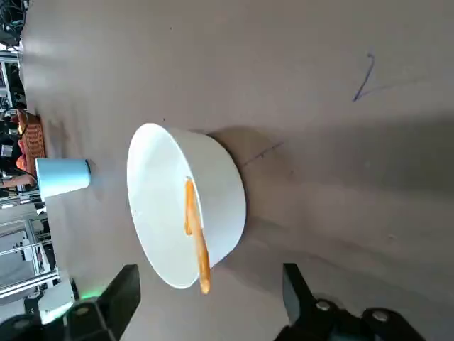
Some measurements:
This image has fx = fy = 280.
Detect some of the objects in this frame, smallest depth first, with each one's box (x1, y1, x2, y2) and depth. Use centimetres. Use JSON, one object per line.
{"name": "orange wooden stick", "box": [186, 179, 211, 294], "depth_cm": 15.4}
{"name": "orange wooden stick", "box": [184, 179, 193, 236], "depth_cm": 21.7}
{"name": "white bowl", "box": [127, 124, 246, 288], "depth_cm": 23.2}
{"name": "light blue cup", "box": [35, 158, 91, 201], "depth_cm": 49.2}
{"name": "brown wicker basket", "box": [17, 109, 45, 175], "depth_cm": 106.8}

